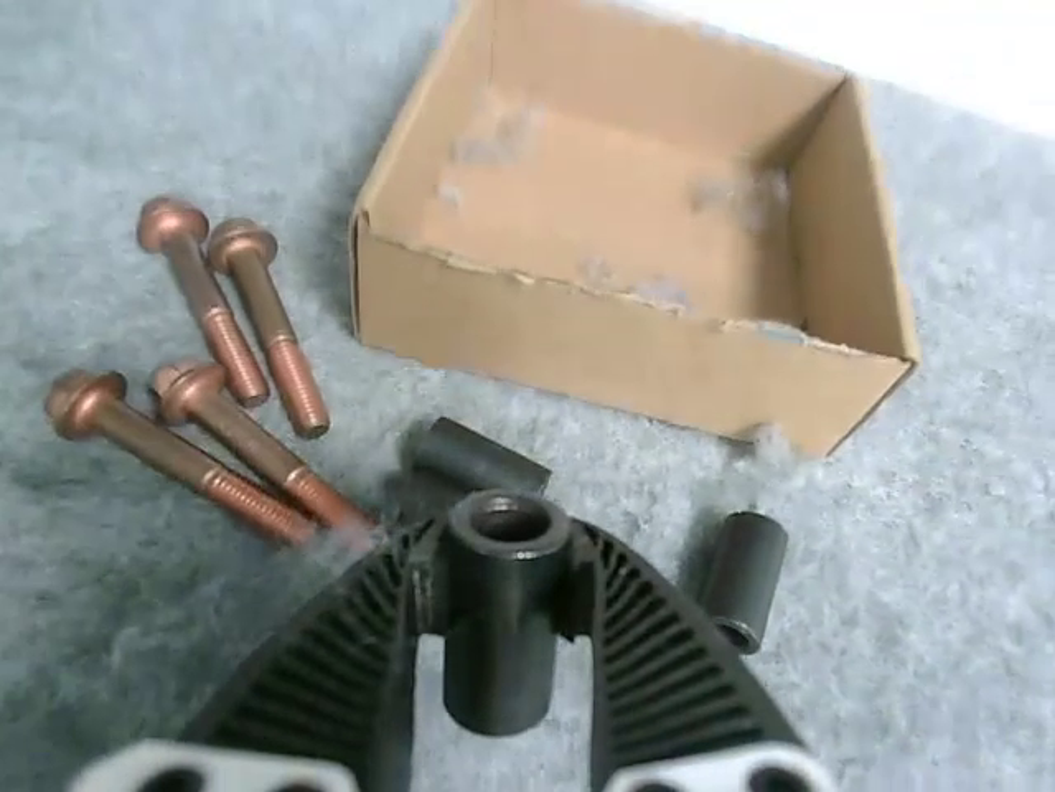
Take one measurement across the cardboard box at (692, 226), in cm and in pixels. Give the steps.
Actual size ~ 14.9 cm
Endpoints: (383, 151), (899, 276)
Size in pixels = sqrt((899 - 383)**2 + (276 - 151)**2) = 531 px
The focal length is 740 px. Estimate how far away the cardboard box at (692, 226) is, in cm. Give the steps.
Distance from the camera = focal length * actual size / size in pixels = 740 * 14.9 / 531 = 20.8 cm
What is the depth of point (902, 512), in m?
0.229
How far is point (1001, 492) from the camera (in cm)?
24.3
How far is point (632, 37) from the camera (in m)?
0.291
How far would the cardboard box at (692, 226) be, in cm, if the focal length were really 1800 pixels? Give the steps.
Distance from the camera = focal length * actual size / size in pixels = 1800 * 14.9 / 531 = 50.5 cm
